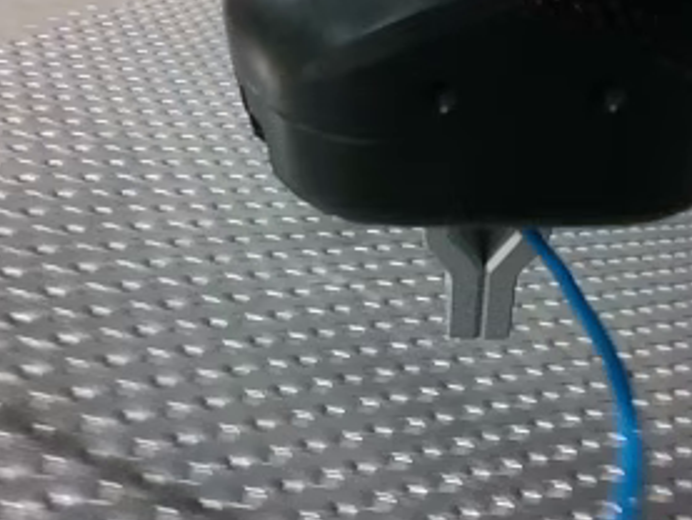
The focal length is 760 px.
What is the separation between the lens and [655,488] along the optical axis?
295 millimetres

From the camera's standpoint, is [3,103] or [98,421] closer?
[98,421]

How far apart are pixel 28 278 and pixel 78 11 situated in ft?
1.000

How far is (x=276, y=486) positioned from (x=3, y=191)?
20.2 cm

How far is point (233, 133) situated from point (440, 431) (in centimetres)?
24.1

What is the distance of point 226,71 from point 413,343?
278 mm

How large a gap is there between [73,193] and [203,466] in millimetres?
173

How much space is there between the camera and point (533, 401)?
324 mm

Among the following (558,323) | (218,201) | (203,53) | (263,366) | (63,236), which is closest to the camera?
(263,366)

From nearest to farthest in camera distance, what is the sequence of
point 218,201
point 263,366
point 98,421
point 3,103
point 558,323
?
point 98,421
point 263,366
point 558,323
point 218,201
point 3,103

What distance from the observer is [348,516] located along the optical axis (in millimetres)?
258

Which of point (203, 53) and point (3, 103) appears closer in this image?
point (3, 103)

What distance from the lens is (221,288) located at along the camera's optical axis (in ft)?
1.122

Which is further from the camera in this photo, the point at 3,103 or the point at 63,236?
the point at 3,103

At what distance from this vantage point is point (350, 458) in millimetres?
278

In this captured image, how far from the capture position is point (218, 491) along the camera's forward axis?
0.257m

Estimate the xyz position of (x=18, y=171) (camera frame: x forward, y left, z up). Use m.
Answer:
(0.384, 0.156, 0.042)

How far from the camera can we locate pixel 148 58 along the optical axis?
1.714 feet

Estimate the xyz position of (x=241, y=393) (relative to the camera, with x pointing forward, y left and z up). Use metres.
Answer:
(0.294, 0.040, -0.051)

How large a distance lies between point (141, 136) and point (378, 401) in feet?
0.730

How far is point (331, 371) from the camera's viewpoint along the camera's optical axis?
31.3cm

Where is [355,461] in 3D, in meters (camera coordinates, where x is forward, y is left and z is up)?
(0.277, -0.004, -0.074)

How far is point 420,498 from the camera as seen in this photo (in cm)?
27.0
